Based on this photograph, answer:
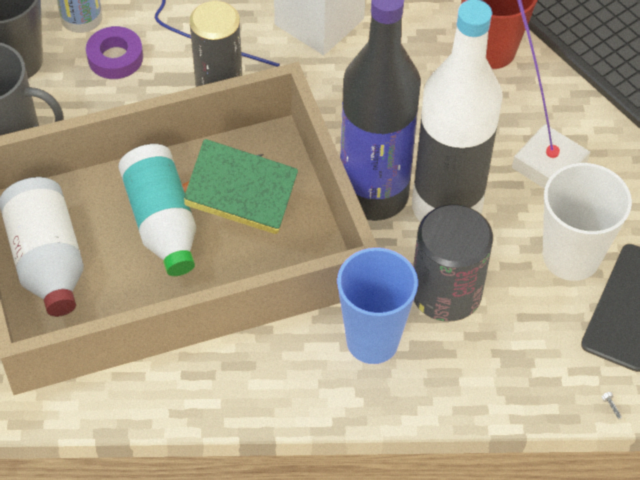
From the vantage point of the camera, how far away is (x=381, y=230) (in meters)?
1.554

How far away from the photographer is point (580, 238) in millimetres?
1437

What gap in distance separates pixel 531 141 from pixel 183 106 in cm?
37.7

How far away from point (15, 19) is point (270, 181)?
335mm

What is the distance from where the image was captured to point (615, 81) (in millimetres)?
1649

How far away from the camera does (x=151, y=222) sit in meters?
1.484

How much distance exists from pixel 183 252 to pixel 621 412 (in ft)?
1.518

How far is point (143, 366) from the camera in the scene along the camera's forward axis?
146.0 centimetres

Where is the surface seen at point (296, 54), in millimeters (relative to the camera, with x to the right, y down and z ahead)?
(-27, -214, 1688)

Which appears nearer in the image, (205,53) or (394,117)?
(394,117)

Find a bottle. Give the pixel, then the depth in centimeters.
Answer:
[43, 242], 145.9 centimeters

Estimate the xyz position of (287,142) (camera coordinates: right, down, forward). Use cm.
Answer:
(-3.6, -10.7, 161.4)

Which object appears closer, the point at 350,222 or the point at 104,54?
the point at 350,222

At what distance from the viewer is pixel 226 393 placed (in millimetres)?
1444

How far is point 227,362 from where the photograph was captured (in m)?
1.464

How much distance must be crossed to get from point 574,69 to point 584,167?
23.7 centimetres

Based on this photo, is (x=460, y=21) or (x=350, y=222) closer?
(x=460, y=21)

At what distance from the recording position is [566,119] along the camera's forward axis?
1640 millimetres
